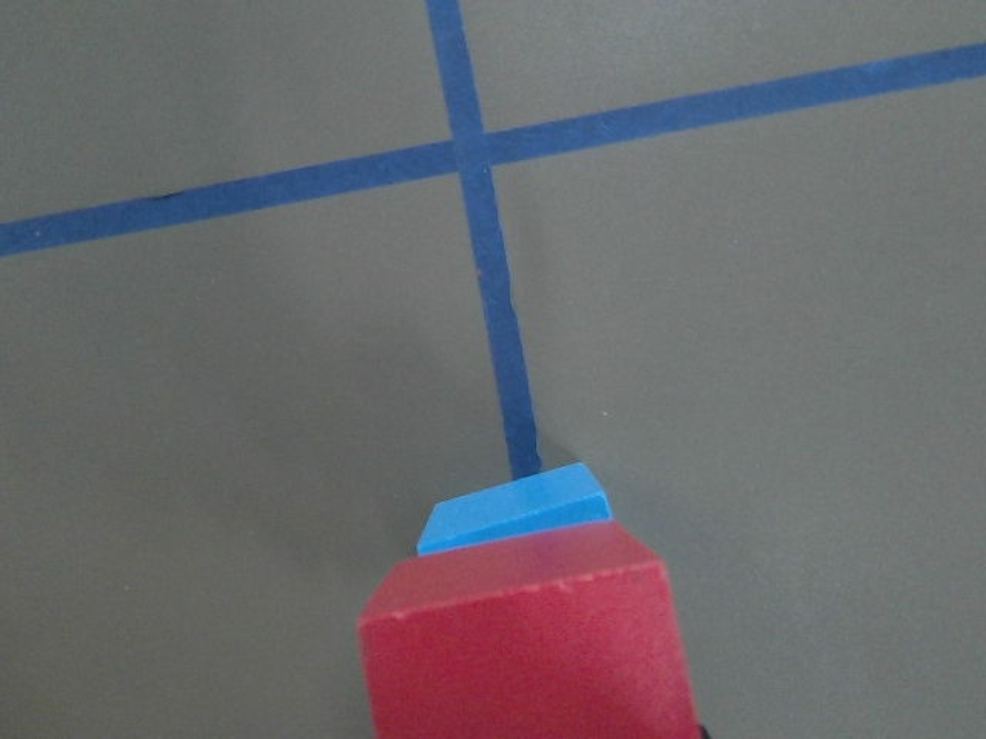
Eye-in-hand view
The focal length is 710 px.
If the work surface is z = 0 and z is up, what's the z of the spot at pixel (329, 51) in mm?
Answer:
0 mm.
